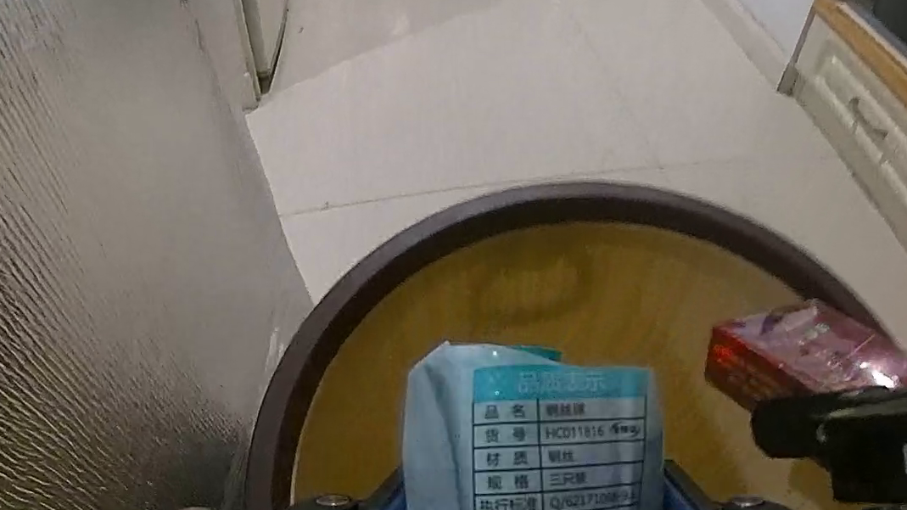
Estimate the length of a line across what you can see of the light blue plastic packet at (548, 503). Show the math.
Real span ≈ 4.9 cm
Edge pixels: (406, 505), (661, 503)
Apparent span = sqrt((661 - 406)^2 + (505 - 503)^2) = 255 px
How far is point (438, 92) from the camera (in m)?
1.128
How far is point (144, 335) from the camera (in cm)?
22.6
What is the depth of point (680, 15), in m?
1.400
